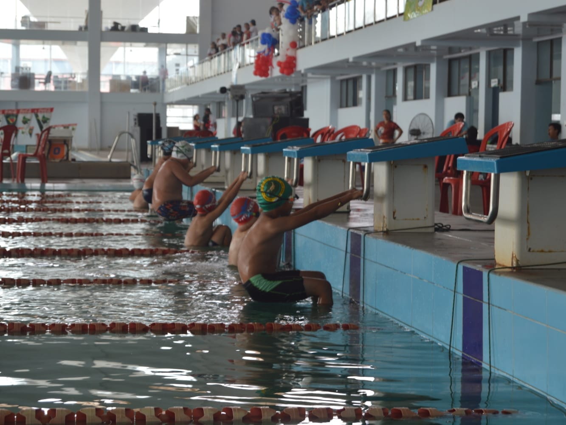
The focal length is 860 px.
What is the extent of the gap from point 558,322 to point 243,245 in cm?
271

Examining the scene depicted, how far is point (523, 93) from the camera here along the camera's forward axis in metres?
15.5

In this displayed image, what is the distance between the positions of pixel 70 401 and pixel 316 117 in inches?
985

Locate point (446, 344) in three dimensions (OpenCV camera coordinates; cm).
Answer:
(84, 68, 444)

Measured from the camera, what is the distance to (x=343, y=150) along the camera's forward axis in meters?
7.07

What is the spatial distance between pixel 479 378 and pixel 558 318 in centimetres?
64

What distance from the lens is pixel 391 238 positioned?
538 centimetres

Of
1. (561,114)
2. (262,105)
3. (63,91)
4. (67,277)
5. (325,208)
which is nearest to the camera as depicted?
(325,208)

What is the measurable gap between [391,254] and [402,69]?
16759mm

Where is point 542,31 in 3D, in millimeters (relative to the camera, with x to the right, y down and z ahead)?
(4266, -2983, 14159)

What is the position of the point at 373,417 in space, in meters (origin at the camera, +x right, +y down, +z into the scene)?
(0.35, 0.80, 3.35)

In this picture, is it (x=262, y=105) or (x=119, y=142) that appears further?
(x=119, y=142)

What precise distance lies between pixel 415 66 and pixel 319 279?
15.8 m

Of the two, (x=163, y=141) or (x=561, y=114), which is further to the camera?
(x=561, y=114)

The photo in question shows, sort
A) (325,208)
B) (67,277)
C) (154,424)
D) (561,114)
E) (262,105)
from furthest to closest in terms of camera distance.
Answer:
(262,105) → (561,114) → (67,277) → (325,208) → (154,424)

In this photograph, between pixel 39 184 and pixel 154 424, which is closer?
pixel 154 424

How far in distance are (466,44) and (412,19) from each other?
1.13m

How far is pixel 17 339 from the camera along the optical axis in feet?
15.3

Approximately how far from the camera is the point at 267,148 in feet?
29.4

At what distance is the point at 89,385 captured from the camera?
3738 millimetres

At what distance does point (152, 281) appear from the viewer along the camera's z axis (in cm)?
665

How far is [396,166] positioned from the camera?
5.67 meters

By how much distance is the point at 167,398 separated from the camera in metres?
3.56
